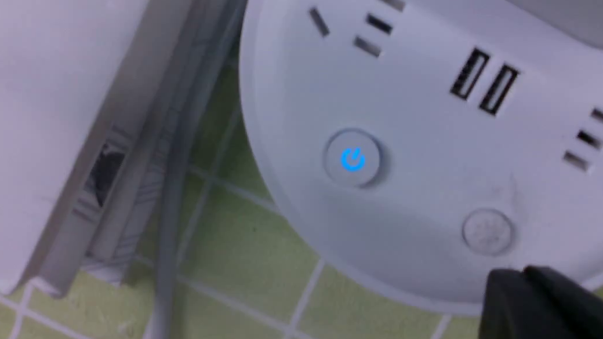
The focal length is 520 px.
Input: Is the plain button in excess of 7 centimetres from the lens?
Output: Yes.
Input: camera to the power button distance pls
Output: 14.2 centimetres.
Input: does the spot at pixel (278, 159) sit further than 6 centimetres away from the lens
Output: Yes.
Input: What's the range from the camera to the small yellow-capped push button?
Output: The camera can't see the small yellow-capped push button from here.
